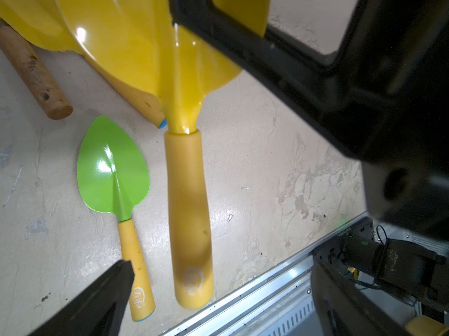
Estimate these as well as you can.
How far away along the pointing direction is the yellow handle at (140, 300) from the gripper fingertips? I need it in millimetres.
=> It's 56 millimetres.
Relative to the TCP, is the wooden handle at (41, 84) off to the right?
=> No.
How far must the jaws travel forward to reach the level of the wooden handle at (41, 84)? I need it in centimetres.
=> Approx. 11.6 centimetres.
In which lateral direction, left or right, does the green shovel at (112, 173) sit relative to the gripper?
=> It's left for the green shovel at (112, 173).
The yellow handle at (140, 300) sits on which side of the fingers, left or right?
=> From what I can see, left.
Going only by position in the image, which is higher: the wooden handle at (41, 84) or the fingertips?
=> The wooden handle at (41, 84) is higher in the image.
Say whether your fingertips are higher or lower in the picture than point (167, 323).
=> The fingertips are higher in the picture.
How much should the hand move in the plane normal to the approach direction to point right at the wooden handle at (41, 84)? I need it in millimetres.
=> You'd move 160 millimetres to the left and 71 millimetres up.
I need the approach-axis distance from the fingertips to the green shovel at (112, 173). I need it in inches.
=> 4.7 inches in the pointing direction.
